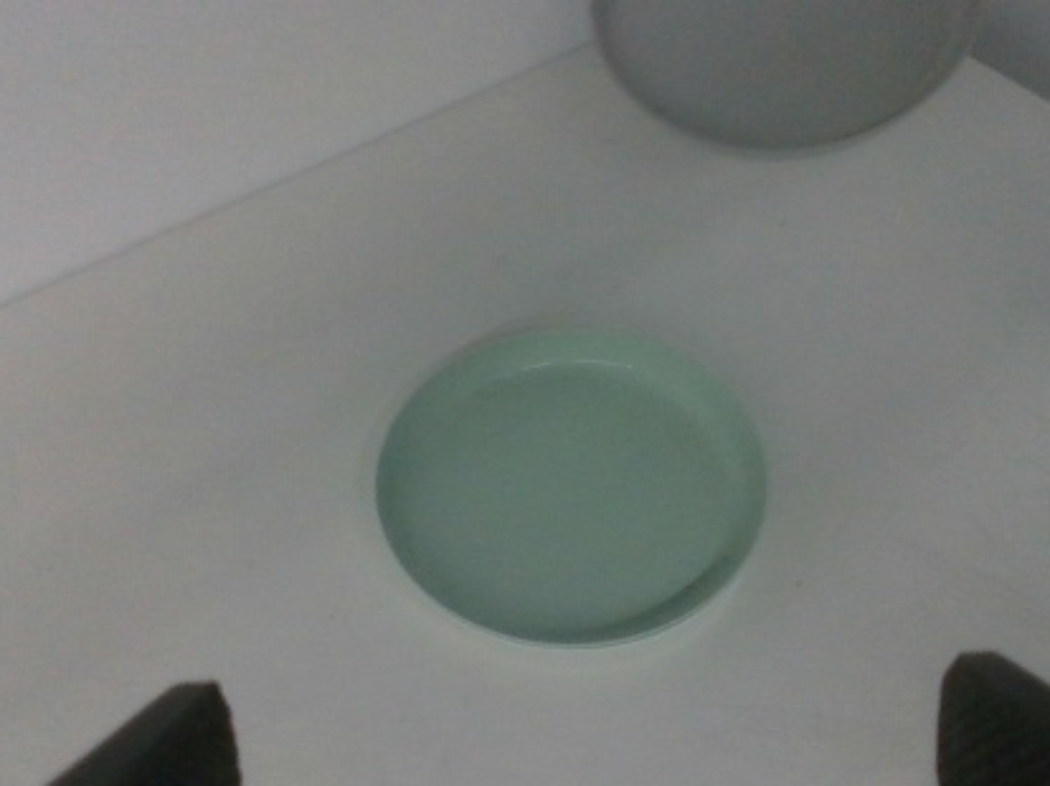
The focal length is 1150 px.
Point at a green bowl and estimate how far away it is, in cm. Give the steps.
Pixel: (574, 483)
Edge pixels: (376, 486), (764, 486)
Apparent size = 764 - 376 = 388 px
Real size: about 18.9 cm
Depth = focal length * real size / apparent size = 1150 * 18.9 / 388 = 56.0 cm
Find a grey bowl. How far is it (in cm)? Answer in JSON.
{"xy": [779, 59], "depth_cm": 79.7}
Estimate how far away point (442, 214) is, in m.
0.702
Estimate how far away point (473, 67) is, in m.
0.729
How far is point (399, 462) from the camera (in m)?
0.574
